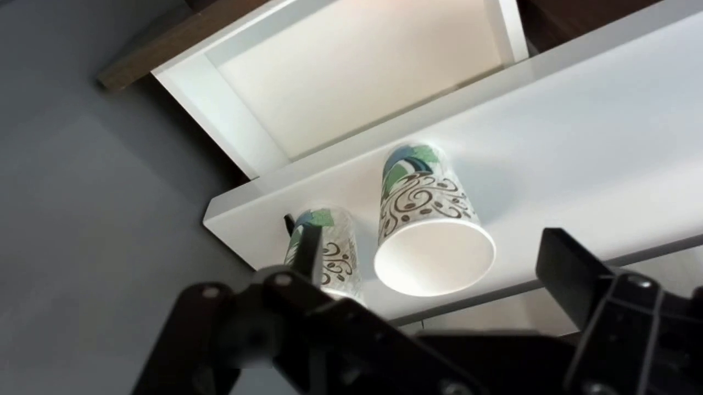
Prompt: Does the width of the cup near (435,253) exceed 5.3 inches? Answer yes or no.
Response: No.

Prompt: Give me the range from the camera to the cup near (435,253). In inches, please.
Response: 11.8

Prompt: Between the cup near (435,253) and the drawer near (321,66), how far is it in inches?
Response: 10.7

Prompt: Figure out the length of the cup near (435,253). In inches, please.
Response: 4.6

